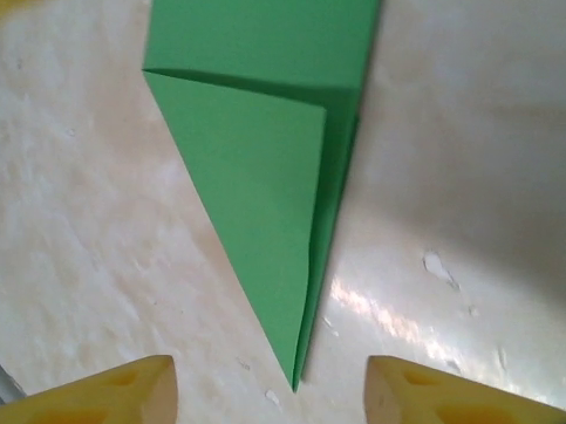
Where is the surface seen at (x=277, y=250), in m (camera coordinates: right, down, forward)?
(-0.002, 0.013, 0.158)

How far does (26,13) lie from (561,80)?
240 millimetres

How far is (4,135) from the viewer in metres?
0.257

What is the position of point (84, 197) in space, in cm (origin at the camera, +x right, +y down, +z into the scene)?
(-9.6, -0.7, 22.0)

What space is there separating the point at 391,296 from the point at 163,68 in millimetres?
121

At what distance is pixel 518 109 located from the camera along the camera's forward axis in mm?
113

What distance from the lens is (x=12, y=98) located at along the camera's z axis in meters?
0.246

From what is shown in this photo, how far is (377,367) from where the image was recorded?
0.281ft

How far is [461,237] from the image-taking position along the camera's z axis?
125mm

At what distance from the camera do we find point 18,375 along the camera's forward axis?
284 mm

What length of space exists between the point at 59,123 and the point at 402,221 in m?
0.178

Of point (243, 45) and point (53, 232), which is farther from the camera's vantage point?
point (53, 232)

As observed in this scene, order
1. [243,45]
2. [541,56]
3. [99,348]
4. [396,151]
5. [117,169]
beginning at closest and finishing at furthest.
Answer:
[541,56], [396,151], [243,45], [117,169], [99,348]

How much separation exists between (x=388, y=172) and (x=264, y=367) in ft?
0.281

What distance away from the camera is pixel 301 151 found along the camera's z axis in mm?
147

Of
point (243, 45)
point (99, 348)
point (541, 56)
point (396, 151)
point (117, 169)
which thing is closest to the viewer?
point (541, 56)

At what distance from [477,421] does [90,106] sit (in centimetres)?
19.7

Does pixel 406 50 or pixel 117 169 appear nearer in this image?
pixel 406 50

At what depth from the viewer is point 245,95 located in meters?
0.158

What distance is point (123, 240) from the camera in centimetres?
20.7

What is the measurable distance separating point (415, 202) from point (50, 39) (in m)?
0.193

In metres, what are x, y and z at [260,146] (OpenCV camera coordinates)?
(-0.008, -0.022, 0.157)

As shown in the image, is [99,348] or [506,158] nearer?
[506,158]
